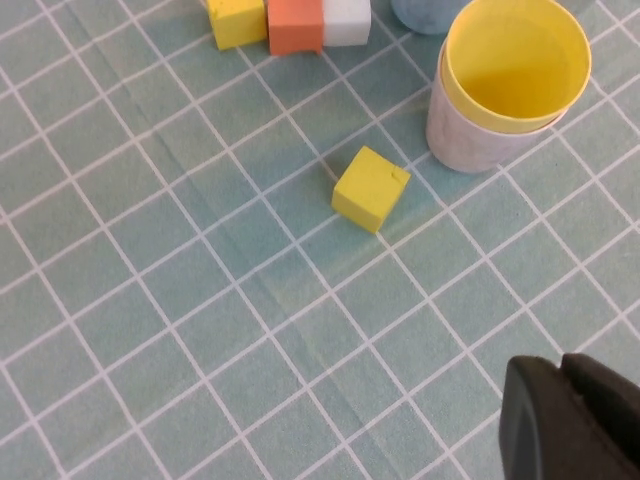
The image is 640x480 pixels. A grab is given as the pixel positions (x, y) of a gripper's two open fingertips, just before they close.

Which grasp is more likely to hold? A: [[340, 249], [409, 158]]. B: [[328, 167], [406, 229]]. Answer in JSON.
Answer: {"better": "B", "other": "blocked"}

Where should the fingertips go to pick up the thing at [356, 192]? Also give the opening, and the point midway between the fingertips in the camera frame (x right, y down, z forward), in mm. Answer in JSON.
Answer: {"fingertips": [[330, 174], [405, 220]], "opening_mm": 58, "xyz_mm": [30, -33, 400]}

